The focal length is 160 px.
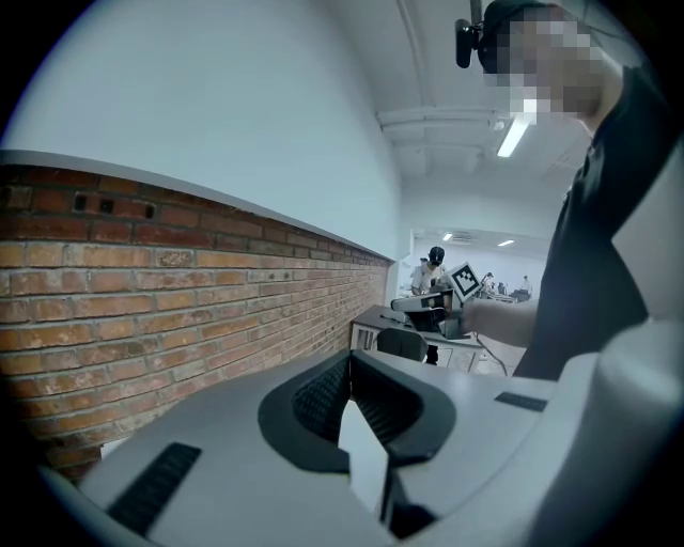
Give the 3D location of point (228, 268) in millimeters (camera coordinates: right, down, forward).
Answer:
(-393, -14, 479)

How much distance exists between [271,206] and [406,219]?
282.5 centimetres

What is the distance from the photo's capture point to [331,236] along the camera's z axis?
0.90m

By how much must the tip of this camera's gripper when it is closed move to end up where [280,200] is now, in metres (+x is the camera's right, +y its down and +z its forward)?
(-0.214, -0.289, 0.367)

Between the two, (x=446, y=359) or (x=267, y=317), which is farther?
(x=446, y=359)

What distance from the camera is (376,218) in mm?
1471

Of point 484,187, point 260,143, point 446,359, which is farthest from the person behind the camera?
point 484,187

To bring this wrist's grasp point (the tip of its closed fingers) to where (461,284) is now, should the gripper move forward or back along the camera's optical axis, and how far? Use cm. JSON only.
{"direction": "forward", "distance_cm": 17.9}

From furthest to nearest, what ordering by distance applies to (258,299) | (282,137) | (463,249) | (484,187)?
1. (463,249)
2. (484,187)
3. (258,299)
4. (282,137)

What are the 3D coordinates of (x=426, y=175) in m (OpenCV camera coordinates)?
(1.562, -1.843, 2.596)

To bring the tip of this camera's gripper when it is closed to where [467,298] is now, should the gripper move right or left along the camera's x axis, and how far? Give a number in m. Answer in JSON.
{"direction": "right", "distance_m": 0.244}

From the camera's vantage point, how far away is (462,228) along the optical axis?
2.40m

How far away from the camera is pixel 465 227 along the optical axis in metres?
2.37

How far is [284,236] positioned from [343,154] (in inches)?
22.55

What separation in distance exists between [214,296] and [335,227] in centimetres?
61.0

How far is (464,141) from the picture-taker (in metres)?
1.50

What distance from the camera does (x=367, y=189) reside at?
1163 millimetres

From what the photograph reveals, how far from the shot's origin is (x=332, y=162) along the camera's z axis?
0.71 m

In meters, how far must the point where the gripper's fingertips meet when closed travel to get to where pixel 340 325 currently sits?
1.28

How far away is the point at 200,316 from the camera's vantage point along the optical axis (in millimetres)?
396

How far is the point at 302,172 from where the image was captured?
1.783 feet

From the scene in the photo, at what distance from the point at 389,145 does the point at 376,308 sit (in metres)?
2.16

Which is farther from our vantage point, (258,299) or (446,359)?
(446,359)

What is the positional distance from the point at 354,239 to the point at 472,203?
272.0cm

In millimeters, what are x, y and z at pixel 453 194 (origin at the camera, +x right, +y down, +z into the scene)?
(1966, -1406, 2420)

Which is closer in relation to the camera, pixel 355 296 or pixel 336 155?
pixel 336 155

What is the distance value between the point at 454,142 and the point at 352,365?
2.78 meters
